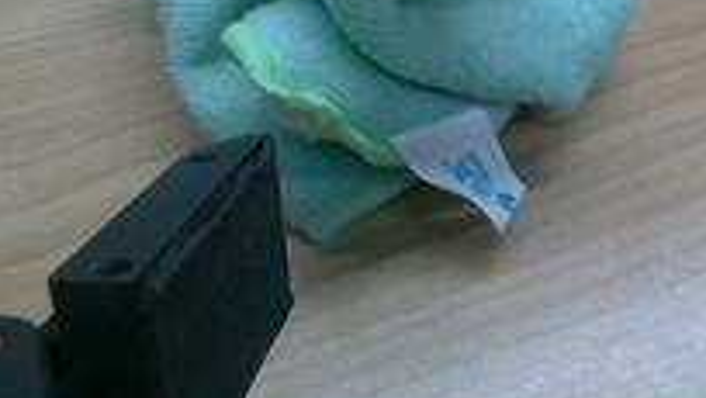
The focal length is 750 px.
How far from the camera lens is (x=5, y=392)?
0.234 feet

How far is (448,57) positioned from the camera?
0.15 m

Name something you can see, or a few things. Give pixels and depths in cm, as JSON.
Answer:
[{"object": "small white care label", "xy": [465, 167], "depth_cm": 16.4}]

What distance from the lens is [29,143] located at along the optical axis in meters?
0.20

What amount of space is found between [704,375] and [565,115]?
0.253ft

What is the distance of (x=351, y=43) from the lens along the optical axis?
151 mm

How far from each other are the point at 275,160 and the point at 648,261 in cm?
10.2

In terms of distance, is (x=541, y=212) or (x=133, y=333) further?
(x=541, y=212)

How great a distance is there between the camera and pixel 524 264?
169mm

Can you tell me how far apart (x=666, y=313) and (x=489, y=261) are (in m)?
0.04

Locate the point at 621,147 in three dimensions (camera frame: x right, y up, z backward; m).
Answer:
(0.070, 0.014, -0.187)

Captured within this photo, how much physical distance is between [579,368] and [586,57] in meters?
0.07

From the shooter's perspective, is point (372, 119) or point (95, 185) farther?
point (95, 185)

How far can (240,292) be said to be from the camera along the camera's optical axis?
96 millimetres

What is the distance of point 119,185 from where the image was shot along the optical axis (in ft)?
0.62

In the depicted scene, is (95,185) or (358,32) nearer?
(358,32)

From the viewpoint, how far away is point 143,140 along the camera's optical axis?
7.81 inches

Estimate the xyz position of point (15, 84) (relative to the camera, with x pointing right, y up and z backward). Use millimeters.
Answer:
(-84, 29, -212)
